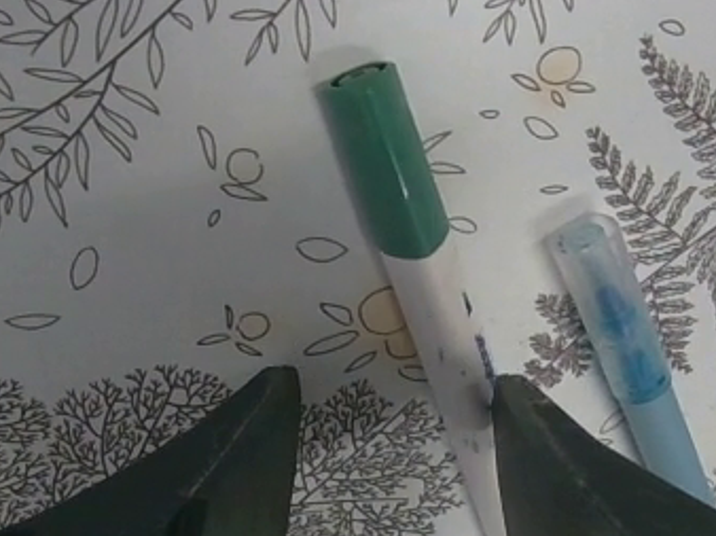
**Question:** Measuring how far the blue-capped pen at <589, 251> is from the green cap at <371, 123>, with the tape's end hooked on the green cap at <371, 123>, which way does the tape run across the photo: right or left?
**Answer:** right

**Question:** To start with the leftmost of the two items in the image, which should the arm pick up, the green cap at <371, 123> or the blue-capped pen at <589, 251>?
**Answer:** the green cap

